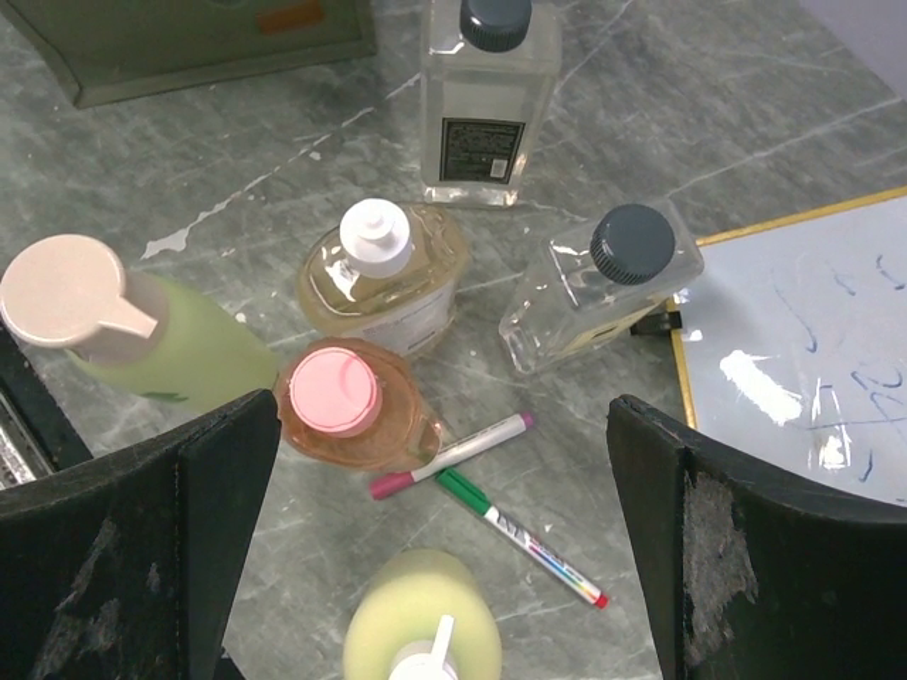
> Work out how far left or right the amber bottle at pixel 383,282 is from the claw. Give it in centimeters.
left: 3.4cm
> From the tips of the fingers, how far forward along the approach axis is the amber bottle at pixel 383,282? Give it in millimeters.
100mm
